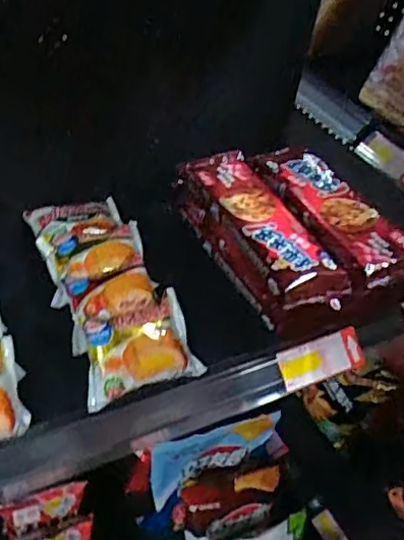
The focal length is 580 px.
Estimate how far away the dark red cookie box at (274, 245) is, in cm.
58.6
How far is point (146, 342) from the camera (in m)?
0.49
